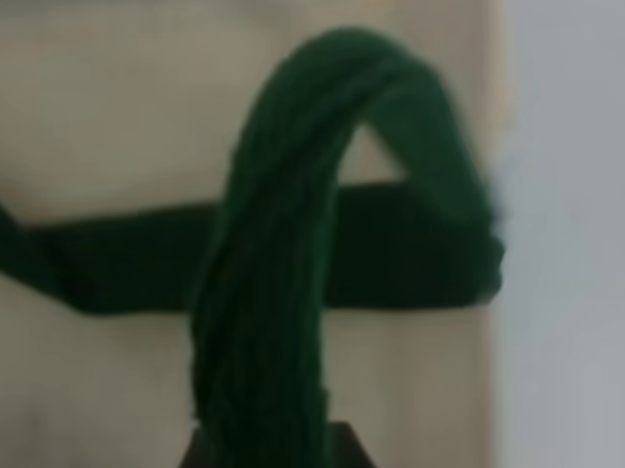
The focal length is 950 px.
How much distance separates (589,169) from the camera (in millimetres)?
355

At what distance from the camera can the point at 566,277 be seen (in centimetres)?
34.7

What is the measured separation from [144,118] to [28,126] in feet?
0.138

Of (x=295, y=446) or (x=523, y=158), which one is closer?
(x=295, y=446)

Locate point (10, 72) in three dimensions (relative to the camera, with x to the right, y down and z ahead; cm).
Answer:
(-11.0, -5.9, 34.3)

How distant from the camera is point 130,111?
1.133 ft

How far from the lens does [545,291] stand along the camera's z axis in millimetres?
345

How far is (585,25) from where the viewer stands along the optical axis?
365mm

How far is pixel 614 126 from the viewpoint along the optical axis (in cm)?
35.9

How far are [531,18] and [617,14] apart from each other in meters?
0.032

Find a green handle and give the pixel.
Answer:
(262, 304)

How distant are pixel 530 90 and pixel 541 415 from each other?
11.8cm

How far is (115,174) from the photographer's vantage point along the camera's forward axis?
34.1 centimetres

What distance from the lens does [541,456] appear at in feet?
1.103

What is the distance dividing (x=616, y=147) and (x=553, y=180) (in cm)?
2.7

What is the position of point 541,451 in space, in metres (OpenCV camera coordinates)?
(0.079, 0.076, 0.336)

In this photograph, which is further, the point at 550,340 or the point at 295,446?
the point at 550,340
